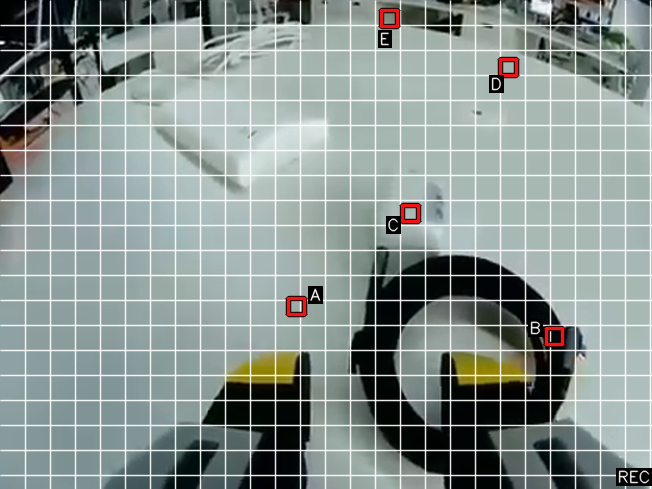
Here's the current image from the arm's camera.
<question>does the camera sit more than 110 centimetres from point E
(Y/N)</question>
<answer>Y</answer>
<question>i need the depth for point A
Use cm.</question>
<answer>approx. 16.7 centimetres</answer>
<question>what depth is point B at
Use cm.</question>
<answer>approx. 10.6 centimetres</answer>
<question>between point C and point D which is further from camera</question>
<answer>point D</answer>
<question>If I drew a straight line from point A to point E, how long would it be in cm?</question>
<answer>approx. 284.4 centimetres</answer>
